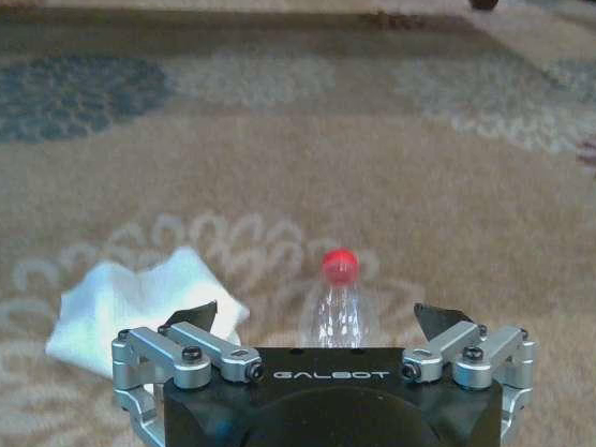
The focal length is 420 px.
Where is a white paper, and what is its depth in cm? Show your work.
Pixel: (135, 300)
Endpoints: (50, 335), (222, 287)
Size in the image = √((222 − 50)² + (335 − 287)²) = 179 px
Real size ≈ 14.2 cm
Distance = focal length × real size ÷ size in the image = 420 × 14.2 ÷ 179 = 33.3 cm
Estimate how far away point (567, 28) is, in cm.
119.3
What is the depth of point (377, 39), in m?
1.026
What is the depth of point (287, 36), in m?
1.014
